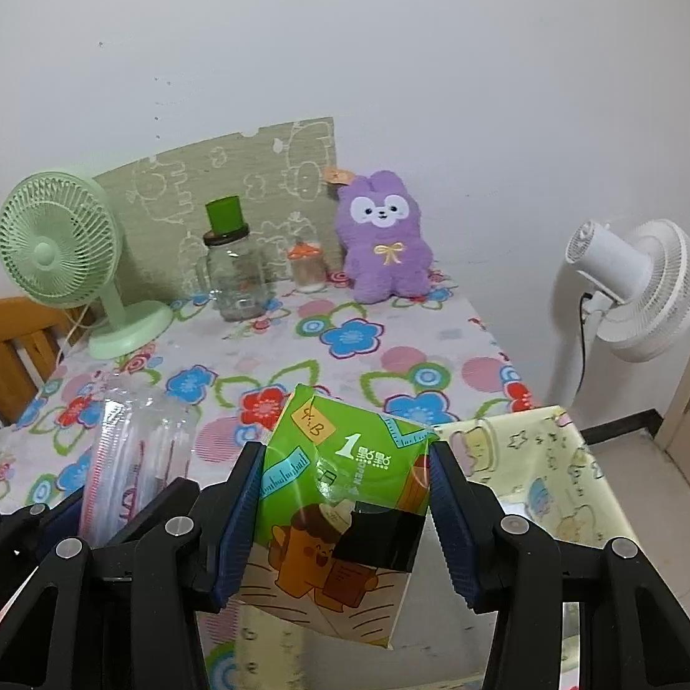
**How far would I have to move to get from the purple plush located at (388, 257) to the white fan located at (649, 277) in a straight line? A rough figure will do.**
19 in

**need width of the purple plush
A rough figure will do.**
5 in

